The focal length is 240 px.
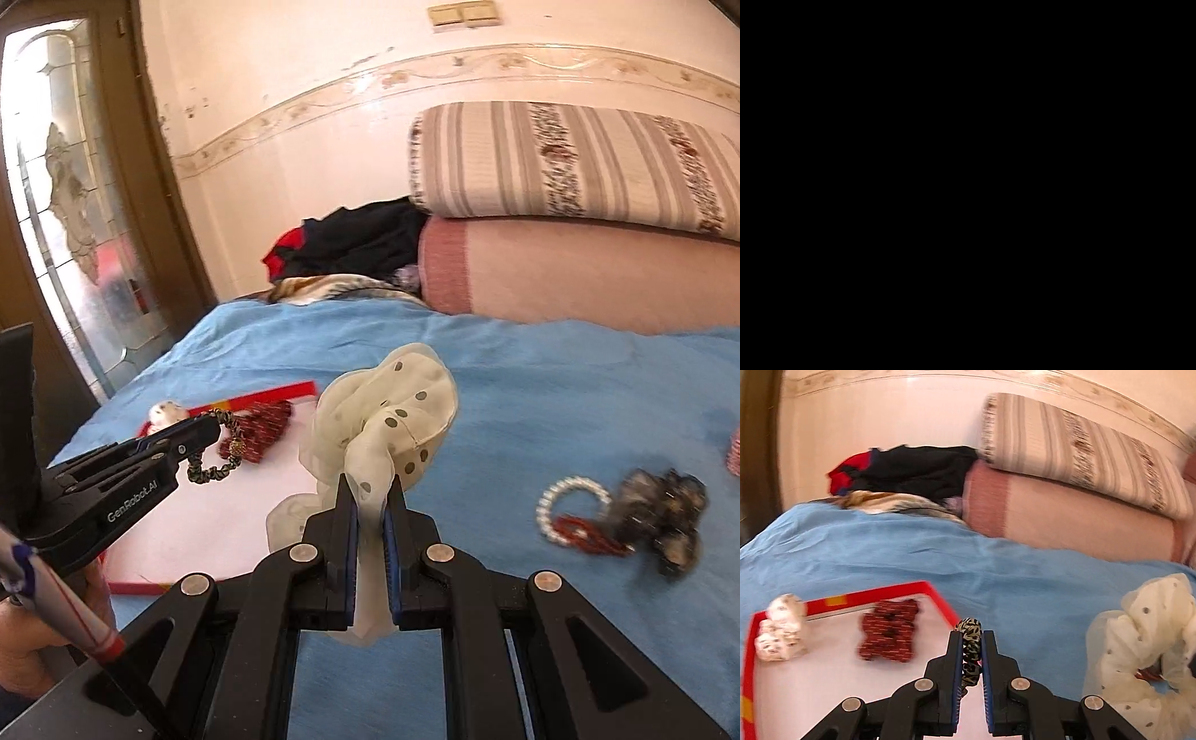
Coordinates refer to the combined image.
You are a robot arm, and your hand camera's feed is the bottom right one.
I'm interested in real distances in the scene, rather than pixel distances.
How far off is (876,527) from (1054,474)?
0.451m

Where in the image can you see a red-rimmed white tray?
(749, 688)

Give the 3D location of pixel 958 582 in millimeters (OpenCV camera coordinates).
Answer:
(-16, 46, 392)

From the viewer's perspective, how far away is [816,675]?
0.190 m

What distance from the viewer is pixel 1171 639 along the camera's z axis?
0.304ft

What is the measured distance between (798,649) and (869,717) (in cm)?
20.3

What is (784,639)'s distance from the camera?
178 mm

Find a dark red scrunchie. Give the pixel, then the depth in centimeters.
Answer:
[888, 634], 23.3 centimeters

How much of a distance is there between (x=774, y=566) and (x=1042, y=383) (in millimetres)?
976

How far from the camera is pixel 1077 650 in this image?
28.5 cm

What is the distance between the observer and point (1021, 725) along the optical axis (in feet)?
0.198

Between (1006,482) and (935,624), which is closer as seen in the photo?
(935,624)

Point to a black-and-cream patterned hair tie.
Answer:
(970, 650)

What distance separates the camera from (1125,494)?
0.538m

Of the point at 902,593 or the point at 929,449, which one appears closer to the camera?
the point at 902,593

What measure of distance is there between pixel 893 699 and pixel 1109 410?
3.475 feet

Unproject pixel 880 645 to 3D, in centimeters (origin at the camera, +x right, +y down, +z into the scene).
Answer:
(-9.3, 9.3, 22.2)

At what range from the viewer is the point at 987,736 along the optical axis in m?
0.170

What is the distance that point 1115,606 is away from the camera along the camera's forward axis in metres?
0.386

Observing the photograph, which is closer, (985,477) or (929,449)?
(985,477)
